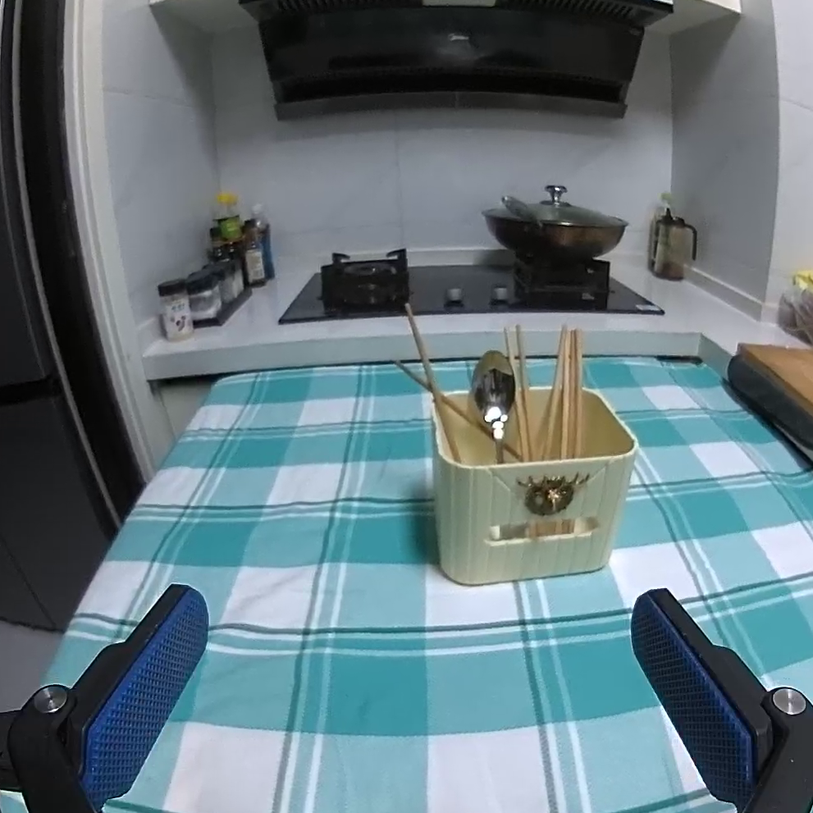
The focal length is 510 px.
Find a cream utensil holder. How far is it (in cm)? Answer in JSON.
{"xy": [495, 513], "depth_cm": 38.1}
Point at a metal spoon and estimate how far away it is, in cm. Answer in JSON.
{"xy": [495, 383], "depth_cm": 44.7}
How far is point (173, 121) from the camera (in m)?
0.840
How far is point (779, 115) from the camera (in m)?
0.648
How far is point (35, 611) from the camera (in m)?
1.117
